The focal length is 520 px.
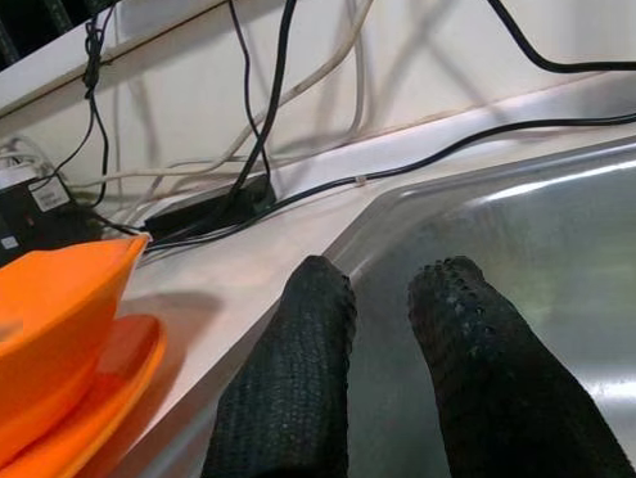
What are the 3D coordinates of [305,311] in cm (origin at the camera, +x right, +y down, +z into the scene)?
(-0.2, 1.2, 8.2)

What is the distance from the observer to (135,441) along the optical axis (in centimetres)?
21.0

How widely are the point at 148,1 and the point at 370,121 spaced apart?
24.7cm

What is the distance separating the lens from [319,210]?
1.493ft

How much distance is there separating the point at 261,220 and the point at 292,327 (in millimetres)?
429

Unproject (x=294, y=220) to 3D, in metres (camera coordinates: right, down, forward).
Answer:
(-0.020, -0.017, 0.456)

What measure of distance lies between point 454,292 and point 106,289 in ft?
0.550

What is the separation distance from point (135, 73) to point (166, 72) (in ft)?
0.152

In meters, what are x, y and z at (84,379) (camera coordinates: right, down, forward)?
(-0.103, 0.062, 0.231)

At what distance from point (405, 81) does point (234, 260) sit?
0.720ft

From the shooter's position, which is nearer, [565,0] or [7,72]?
[565,0]

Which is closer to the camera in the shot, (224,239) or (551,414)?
(551,414)

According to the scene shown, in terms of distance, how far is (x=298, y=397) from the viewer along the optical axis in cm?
6.4

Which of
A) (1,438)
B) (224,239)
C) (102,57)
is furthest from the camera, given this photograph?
(102,57)

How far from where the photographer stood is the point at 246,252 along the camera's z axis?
1.395ft

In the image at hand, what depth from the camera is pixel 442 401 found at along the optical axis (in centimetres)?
7.9

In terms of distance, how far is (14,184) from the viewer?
0.624 metres

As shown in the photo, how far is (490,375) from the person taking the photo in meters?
0.067

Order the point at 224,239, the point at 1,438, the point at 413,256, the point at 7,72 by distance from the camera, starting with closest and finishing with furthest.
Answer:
the point at 1,438 < the point at 413,256 < the point at 224,239 < the point at 7,72

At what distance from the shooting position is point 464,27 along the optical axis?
0.411m

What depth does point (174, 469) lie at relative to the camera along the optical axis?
188 mm

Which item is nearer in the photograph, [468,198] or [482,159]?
[468,198]

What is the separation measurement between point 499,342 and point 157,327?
234mm
